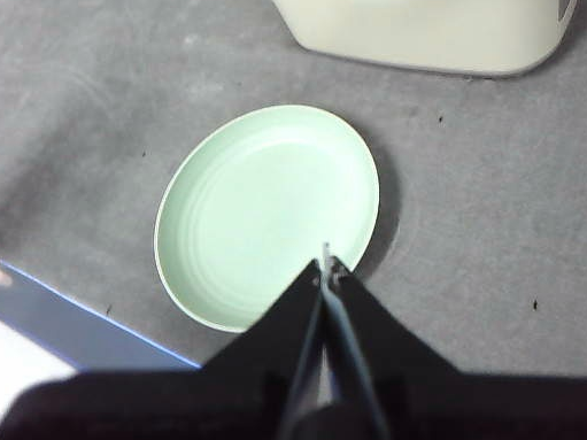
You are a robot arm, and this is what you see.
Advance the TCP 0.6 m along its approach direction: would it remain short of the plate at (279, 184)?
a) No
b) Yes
a) No
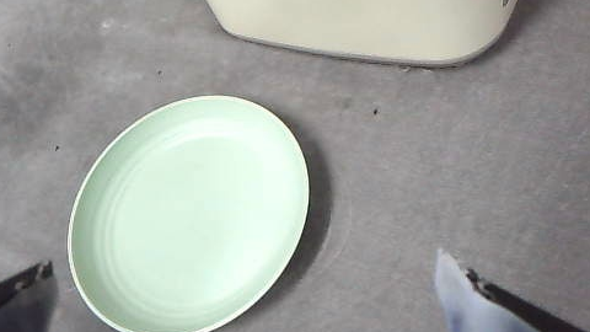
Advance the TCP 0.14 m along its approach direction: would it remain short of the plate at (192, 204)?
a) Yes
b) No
a) Yes
